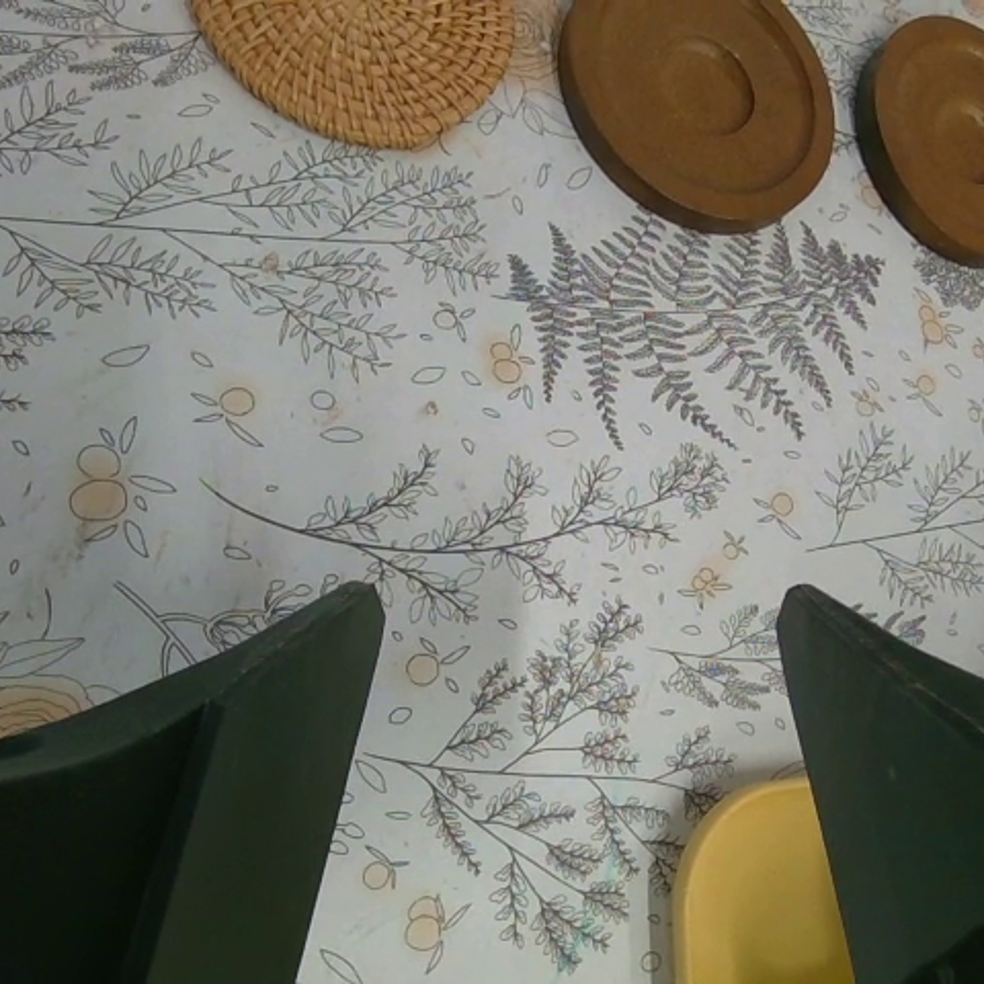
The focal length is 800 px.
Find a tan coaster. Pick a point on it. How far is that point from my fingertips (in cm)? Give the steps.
Where the fingertips would meet: at (577, 603), depth ≈ 14.9 cm
Tan coaster: at (380, 72), depth ≈ 24.3 cm
Forward = object depth − fingertip depth = 24.3 − 14.9 = 9.4 cm
Right of the fingertips ≈ -6.3 cm
Down from the fingertips ≈ -15.1 cm
Straight-line distance = √(forward² + right² + down²) = √(9.4² + (-6.3)² + (-15.1)²) = 18.9 cm
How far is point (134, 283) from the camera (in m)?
0.21
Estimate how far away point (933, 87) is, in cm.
33.3
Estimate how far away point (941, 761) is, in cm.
8.3
